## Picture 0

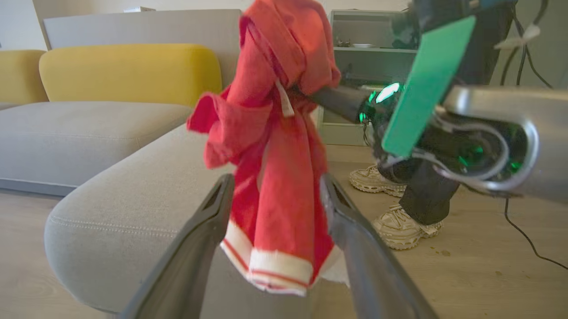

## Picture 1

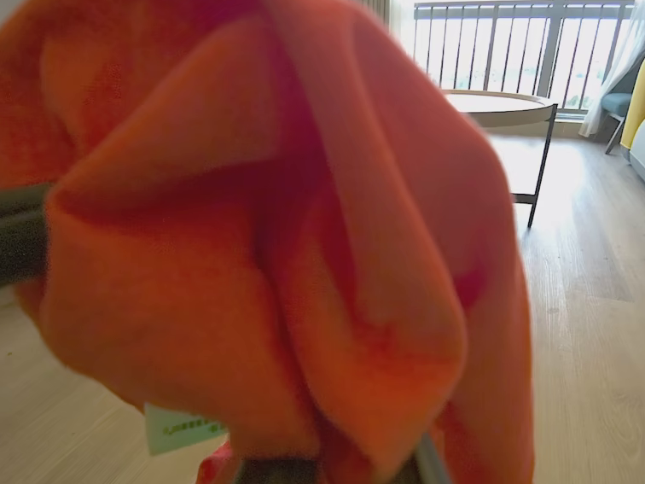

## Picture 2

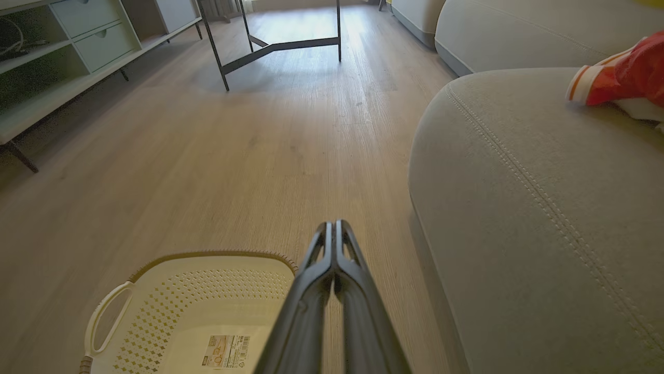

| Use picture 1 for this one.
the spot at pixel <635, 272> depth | 1.231 meters |
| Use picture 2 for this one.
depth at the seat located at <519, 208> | 0.246 meters |
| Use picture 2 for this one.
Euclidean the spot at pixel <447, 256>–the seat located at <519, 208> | 0.162 meters |
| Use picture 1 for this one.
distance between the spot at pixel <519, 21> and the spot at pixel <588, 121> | 0.934 meters |
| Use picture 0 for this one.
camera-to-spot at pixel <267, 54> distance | 0.157 meters |
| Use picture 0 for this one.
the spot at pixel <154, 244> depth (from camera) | 0.366 meters |
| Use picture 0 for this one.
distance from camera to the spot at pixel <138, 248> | 0.370 meters |
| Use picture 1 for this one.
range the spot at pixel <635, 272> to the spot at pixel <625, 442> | 0.724 meters |
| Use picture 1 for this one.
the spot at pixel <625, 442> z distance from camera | 0.699 meters |
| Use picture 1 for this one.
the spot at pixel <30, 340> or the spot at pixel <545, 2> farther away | The spot at pixel <545, 2> |
